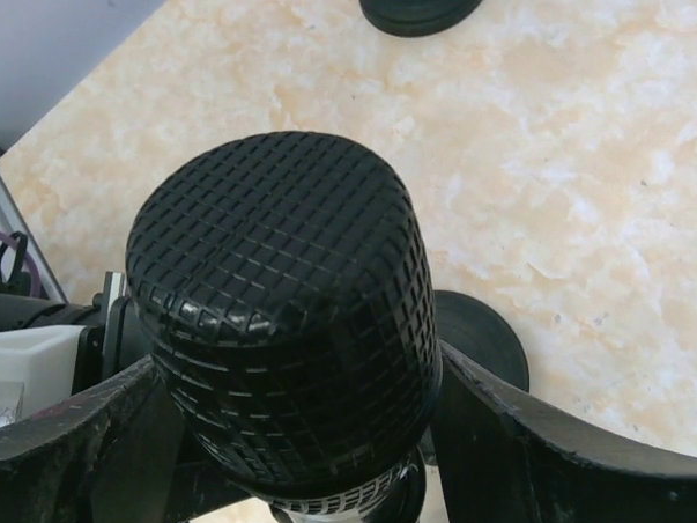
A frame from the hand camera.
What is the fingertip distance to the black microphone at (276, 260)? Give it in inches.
3 in.
